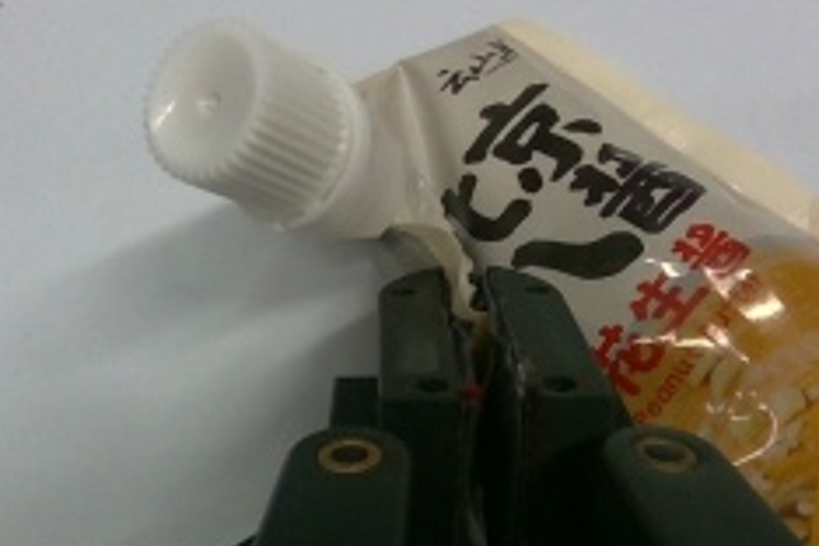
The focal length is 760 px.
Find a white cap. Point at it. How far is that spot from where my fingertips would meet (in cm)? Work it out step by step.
Where the fingertips would meet: pixel (456, 362), depth ≈ 11.4 cm
White cap: pixel (253, 117), depth ≈ 7.7 cm
Ahead = object depth − fingertip depth = 7.7 − 11.4 = -3.7 cm
Right of the fingertips ≈ -2.4 cm
Down from the fingertips ≈ -2.7 cm
Distance = √(ahead² + right² + down²) = √((-3.7)² + (-2.4)² + (-2.7)²) = 5.2 cm
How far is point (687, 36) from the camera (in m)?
0.150
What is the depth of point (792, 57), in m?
0.147
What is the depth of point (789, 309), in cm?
9.7
